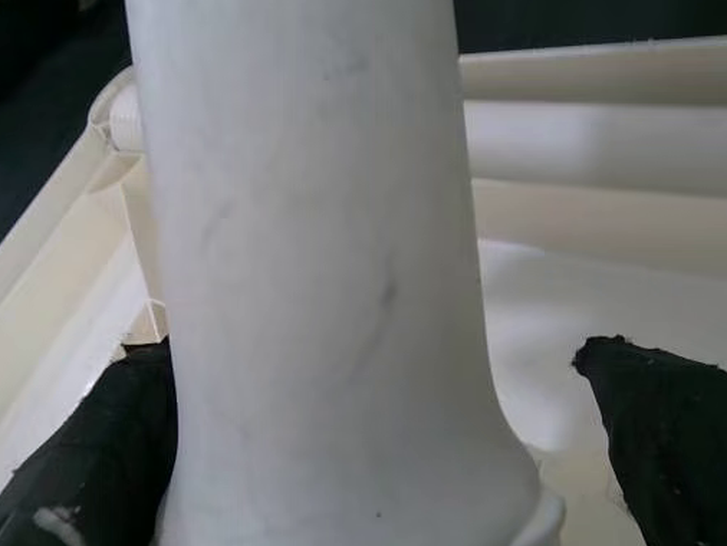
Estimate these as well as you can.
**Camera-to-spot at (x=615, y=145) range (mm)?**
170 mm

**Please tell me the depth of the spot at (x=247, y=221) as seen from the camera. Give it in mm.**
55 mm

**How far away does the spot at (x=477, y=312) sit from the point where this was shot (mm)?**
62 mm

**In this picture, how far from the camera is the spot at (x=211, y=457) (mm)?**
60 mm

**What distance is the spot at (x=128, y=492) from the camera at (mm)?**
64 mm

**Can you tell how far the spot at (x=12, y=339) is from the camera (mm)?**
310 mm

